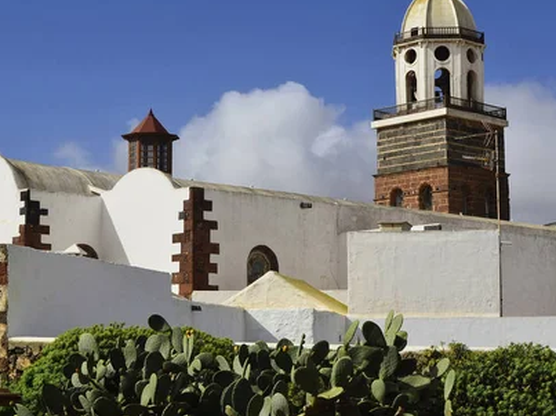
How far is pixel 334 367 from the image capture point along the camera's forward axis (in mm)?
9891

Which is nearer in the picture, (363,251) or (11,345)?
(11,345)

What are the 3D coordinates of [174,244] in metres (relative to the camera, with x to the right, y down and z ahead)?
(-2.36, 0.83, 27.98)

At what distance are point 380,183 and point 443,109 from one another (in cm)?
442

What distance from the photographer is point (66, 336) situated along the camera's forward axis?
1307 centimetres

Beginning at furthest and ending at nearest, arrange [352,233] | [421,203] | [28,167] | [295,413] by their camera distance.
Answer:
[421,203] > [28,167] > [352,233] > [295,413]

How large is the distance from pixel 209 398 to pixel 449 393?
2.01 metres

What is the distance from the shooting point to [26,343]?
1356 centimetres

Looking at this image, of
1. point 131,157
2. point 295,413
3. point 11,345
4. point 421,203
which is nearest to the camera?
point 295,413

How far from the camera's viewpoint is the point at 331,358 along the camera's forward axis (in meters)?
10.8

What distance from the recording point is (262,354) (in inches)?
423

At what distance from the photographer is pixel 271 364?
35.1ft

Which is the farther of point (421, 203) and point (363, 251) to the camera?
point (421, 203)

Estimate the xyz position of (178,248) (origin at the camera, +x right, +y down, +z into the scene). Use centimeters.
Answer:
(-226, 92, 2785)

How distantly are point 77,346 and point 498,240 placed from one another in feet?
45.8

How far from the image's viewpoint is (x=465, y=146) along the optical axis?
45.4 meters

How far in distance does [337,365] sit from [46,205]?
19.7 meters

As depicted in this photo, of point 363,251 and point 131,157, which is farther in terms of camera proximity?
point 131,157

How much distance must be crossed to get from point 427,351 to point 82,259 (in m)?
5.69

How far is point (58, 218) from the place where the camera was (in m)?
28.8

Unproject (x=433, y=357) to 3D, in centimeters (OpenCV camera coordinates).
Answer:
(149, 143, 1171)

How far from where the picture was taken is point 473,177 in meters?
45.4

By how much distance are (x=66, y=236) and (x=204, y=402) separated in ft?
62.6
